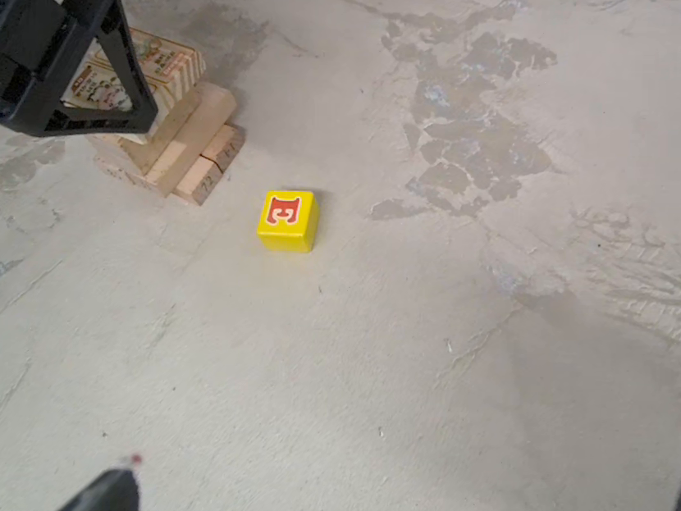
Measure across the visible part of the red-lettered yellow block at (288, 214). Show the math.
Real size ≈ 3.3 cm
Edges: (285, 250), (290, 191)
Size in the image = √((290 - 285)² + (250 - 191)²) = 59 px
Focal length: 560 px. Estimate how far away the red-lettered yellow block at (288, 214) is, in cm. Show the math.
Depth = focal length · real size / size in the image = 560 · 3.3 / 59 = 31.3 cm
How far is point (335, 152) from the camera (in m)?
0.365
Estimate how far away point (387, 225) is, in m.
0.335
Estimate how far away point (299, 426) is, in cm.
28.0
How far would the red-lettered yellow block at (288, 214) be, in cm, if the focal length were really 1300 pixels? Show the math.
Depth = focal length · real size / size in the image = 1300 · 3.3 / 59 = 72.7 cm
